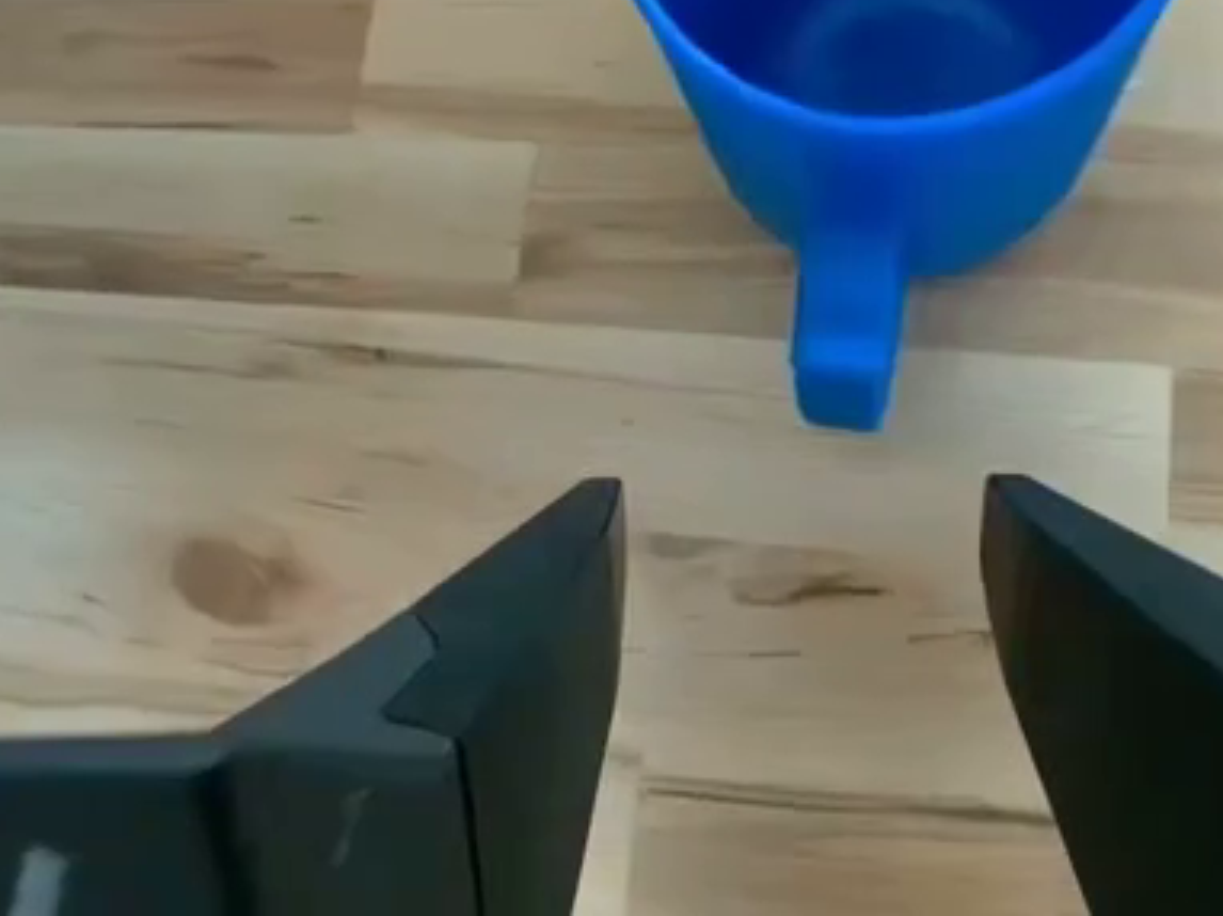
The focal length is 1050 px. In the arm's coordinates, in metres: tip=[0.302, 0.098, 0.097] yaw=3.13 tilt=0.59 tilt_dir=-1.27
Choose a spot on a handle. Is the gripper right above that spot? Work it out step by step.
Handle: pixel (850, 334)
Going straight down, the gripper lands at: (879, 538)
Gap right in the image: about 0.000 m
Gap up in the image: about 0.028 m
Image right, in the arm's axes = (cos(yaw), sin(yaw)) = (cos(3.13), sin(3.13)) = (-1.000, 0.012)
Image up, in the arm's axes = (-sin(yaw), cos(yaw)) = (-0.012, -1.000)
Move = gap right * image right + gap up * image up = 0.000 * (-1.000, 0.012) + 0.028 * (-0.012, -1.000) = (0.000, -0.028) m
Goal = tip + move = (0.302, 0.098) + (0.000, -0.028) = (0.302, 0.070) m
Distance to move = sqrt(0.000^2 + (-0.028)^2) = 0.028 m
Lined up (within 0.02 m)? 0.028 >= 0.02, so no
